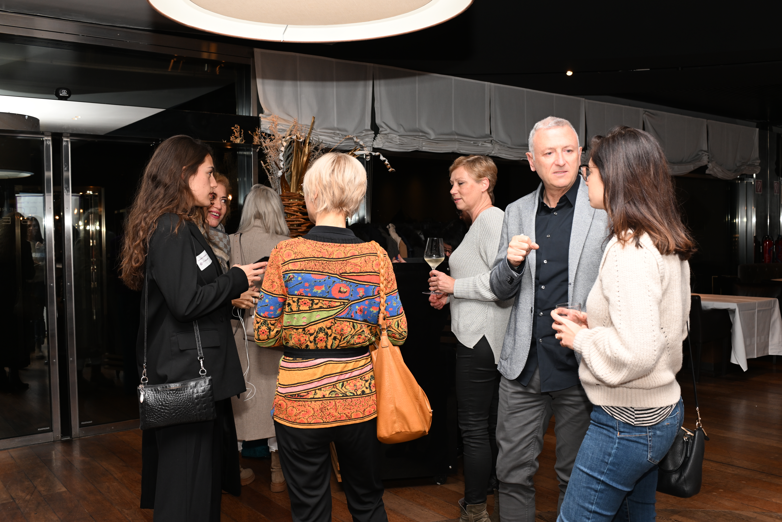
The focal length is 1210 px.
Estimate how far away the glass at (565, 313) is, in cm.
340.0
